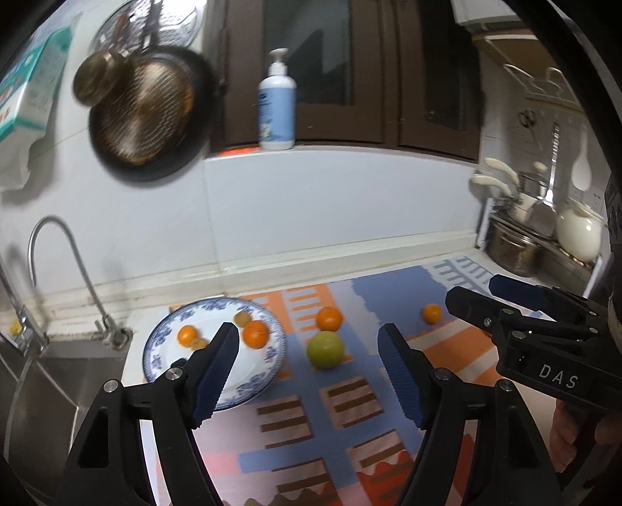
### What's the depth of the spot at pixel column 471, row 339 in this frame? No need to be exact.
31 centimetres

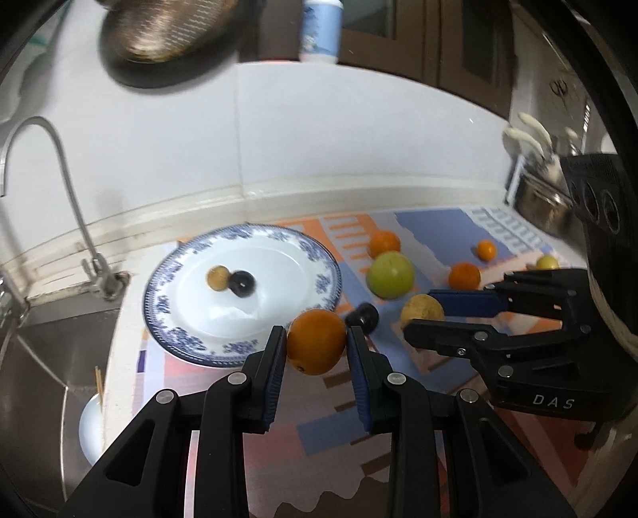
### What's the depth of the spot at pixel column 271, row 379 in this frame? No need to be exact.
8 centimetres

